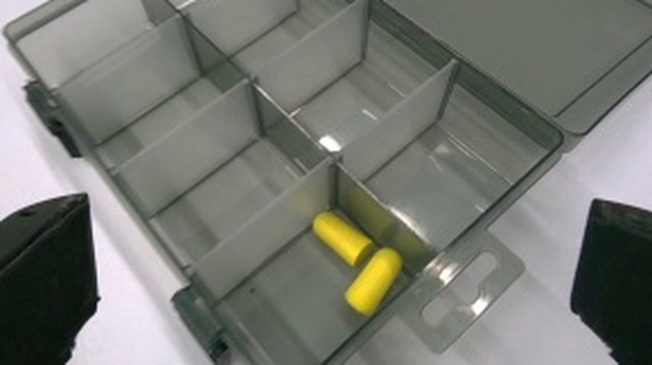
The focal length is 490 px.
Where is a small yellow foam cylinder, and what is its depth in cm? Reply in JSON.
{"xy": [368, 289], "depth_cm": 17.0}
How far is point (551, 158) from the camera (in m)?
0.166
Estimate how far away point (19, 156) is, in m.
0.234
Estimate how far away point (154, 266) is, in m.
0.202
